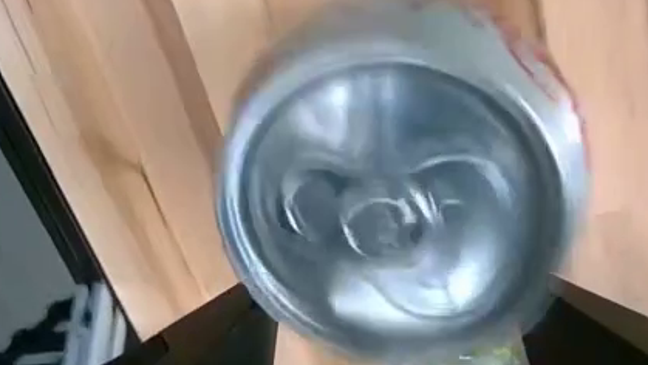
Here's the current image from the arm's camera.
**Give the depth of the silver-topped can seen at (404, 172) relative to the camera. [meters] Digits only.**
0.078

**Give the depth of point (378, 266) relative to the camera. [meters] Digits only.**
0.082

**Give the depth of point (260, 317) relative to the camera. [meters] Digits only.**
0.088

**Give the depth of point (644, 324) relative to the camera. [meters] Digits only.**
0.073

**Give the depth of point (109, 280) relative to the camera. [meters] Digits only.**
0.271

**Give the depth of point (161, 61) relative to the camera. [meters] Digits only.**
0.213

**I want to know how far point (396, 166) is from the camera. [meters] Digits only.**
0.078

